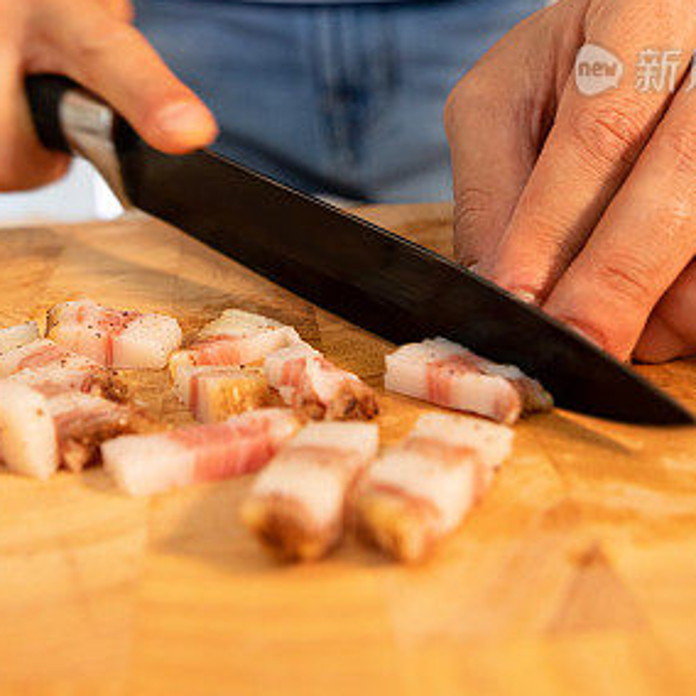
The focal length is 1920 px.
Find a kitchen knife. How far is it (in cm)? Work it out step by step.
Pixel: (341, 258)
Edge pixels: (33, 111), (694, 420)
Size in pixels = sqrt((694 - 33)^2 + (420 - 111)^2) = 730 px
Actual size ≈ 25.0 cm
Depth = focal length * actual size / size in pixels = 1920 * 25.0 / 730 = 65.8 cm
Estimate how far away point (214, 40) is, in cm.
93.6
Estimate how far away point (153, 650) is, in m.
0.480
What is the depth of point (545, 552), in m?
0.513
